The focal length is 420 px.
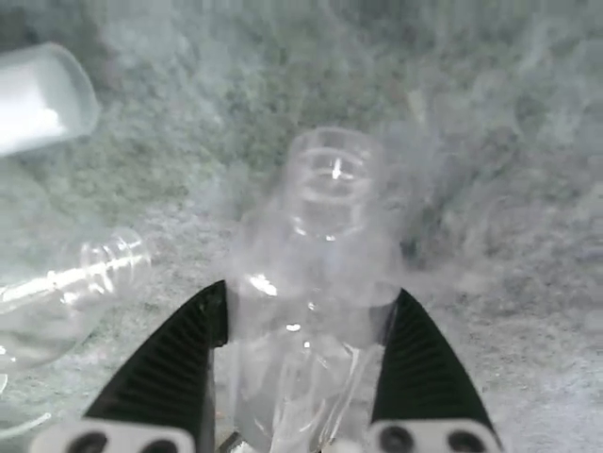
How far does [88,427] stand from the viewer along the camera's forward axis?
0.073m

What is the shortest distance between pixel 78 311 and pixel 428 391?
0.407ft

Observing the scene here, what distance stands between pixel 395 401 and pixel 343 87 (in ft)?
0.220

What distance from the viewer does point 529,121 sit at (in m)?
0.098

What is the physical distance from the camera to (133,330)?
159 millimetres

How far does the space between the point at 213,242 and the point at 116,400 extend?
0.052 meters

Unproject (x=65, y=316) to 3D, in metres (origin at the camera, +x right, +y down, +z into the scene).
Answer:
(-0.088, 0.032, 0.153)

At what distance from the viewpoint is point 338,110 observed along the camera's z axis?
9.7 centimetres

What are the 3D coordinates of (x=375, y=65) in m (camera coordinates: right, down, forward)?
(0.014, -0.034, 0.090)

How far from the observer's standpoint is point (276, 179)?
0.107 meters

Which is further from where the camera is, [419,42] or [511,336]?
[511,336]

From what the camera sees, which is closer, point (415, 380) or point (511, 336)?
point (415, 380)

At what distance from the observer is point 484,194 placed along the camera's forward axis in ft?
0.371

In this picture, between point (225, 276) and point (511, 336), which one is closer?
point (225, 276)

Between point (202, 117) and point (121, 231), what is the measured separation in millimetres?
48

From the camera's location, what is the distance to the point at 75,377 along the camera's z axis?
185 mm

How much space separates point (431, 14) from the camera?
0.083m

